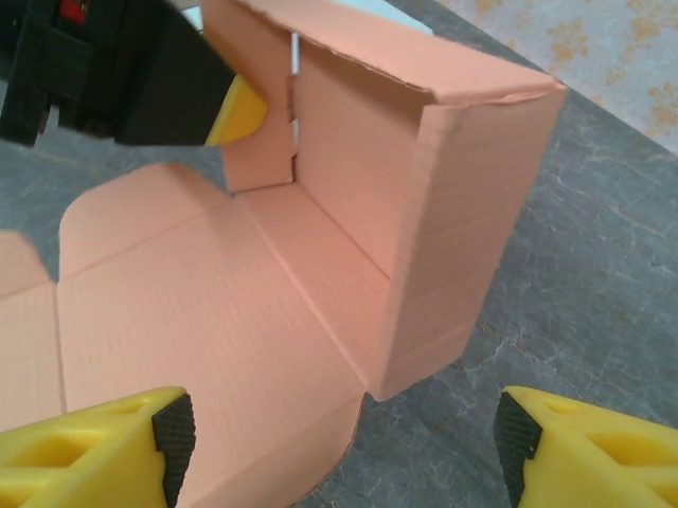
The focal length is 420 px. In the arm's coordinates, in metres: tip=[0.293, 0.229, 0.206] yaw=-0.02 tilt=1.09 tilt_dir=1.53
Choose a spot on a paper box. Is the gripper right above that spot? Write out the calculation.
Paper box: pixel (300, 295)
Going straight down, the gripper lands at: (335, 456)
Gap right in the image ≈ -0.016 m
Gap up in the image ≈ 0.067 m
Image right, in the arm's axes = (cos(yaw), sin(yaw)) = (cos(-0.02), sin(-0.02)) = (1.000, -0.020)
Image up, in the arm's axes = (-sin(yaw), cos(yaw)) = (0.020, 1.000)
Move = gap right × image right + gap up × image up = -0.016 × (1.000, -0.020) + 0.067 × (0.020, 1.000) = (-0.015, 0.067) m
Target = tip + move = (0.293, 0.229) + (-0.015, 0.067) = (0.278, 0.296) m
Length of the move = √((-0.015)² + 0.067²) = 0.069 m
Lined up (within 0.02 m)? 0.069 ≥ 0.02, so no
